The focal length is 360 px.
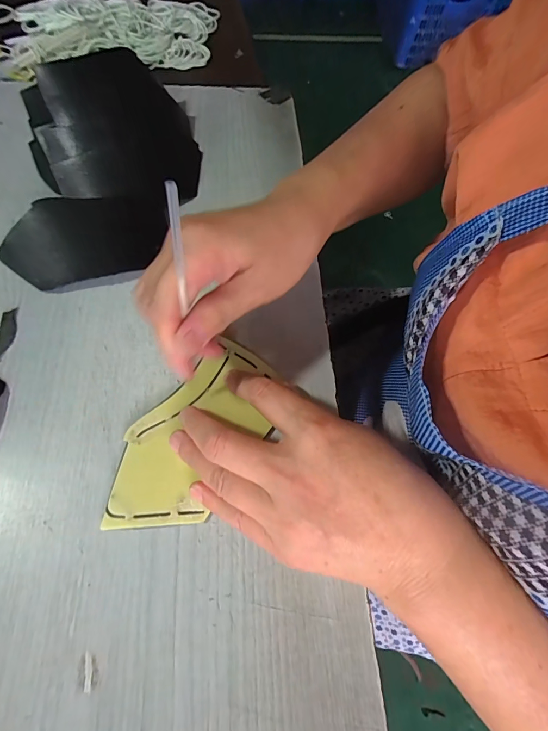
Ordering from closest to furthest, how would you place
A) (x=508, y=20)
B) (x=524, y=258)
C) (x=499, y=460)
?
1. (x=499, y=460)
2. (x=524, y=258)
3. (x=508, y=20)

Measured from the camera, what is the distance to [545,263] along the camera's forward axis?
183mm

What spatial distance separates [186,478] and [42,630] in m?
0.104

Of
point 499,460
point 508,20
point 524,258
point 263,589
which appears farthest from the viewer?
point 508,20

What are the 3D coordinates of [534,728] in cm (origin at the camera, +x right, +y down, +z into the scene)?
(11.5, 16.0, 16.5)

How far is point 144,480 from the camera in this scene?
229 mm

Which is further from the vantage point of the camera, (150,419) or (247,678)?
(150,419)

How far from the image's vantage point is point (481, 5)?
1565 mm

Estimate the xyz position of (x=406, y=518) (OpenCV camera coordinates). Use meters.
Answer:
(0.065, 0.075, 0.180)

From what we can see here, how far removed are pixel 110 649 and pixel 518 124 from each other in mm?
358

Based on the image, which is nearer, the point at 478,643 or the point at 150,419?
the point at 478,643

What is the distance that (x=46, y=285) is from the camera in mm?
276

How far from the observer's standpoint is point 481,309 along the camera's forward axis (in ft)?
0.636

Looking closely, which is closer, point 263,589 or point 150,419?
point 263,589

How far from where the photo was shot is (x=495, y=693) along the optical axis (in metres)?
0.169

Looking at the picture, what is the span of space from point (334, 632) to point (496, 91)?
0.338 meters

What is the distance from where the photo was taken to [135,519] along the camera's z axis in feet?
0.718

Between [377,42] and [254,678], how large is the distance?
274.1cm

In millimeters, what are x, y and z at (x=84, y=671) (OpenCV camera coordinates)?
(-100, 160, 193)

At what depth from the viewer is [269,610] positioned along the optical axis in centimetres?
20.8

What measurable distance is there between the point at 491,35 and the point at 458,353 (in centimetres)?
23.2

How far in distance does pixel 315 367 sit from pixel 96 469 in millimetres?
163

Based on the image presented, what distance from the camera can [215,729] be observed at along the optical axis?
18.7 centimetres
